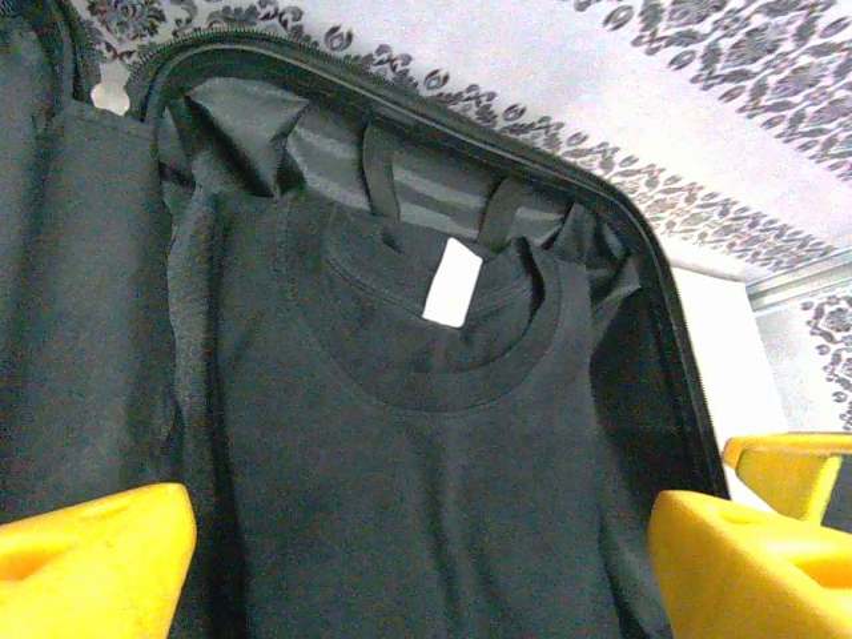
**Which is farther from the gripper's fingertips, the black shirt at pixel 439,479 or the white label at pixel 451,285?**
The white label

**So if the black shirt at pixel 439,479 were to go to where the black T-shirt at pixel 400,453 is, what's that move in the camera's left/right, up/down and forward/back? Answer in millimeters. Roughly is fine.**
Left: 20 mm, up: 15 mm, back: 6 mm

